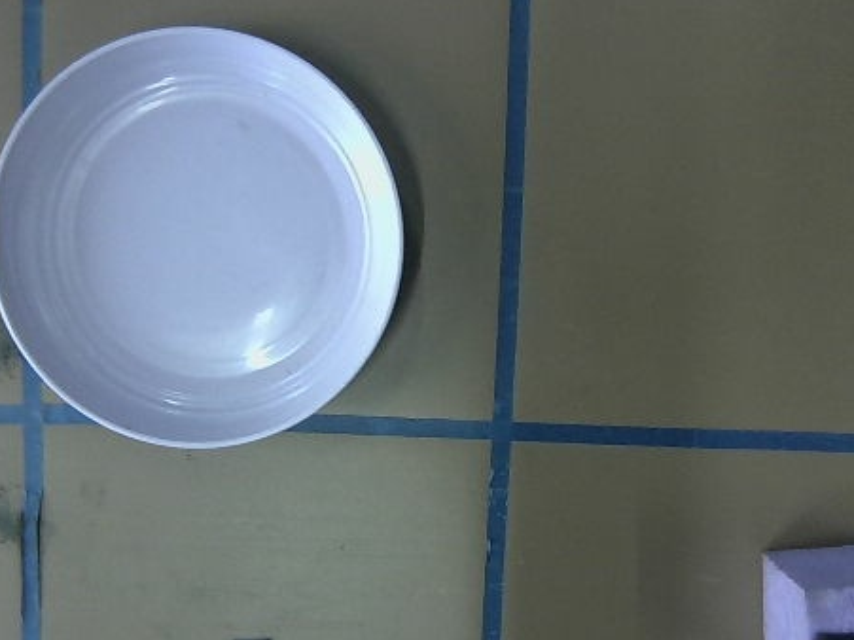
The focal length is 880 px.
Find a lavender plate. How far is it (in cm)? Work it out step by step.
Position in the image: (197, 235)
Opposite edges: (194, 27), (194, 447)
Span in pixels = 447 - 27 = 420 px
Actual span ≈ 20.0 cm
Depth = focal length × actual span / span in pixels = 880 × 20.0 / 420 = 41.9 cm
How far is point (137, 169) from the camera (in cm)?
43.7
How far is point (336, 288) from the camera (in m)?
0.440
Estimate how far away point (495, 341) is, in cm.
44.6
